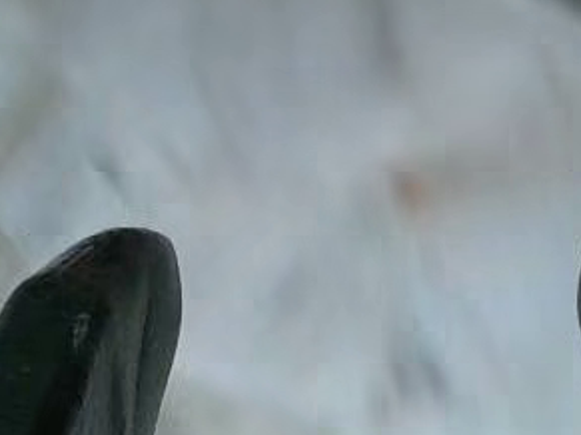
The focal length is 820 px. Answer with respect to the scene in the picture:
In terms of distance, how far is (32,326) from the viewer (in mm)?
71

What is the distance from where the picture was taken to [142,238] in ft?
0.315

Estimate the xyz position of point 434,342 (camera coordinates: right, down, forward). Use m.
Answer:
(0.171, 0.148, 0.955)

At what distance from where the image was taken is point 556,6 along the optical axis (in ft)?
3.207

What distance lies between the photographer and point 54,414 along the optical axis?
62 mm

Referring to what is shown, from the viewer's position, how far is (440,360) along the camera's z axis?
942 mm

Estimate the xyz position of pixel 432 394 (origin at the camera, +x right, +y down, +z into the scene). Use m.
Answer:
(0.166, 0.206, 0.938)

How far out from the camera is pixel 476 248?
3.124ft

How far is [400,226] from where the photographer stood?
103.7 cm

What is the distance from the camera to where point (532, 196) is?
927 millimetres

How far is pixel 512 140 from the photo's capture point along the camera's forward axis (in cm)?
96.3
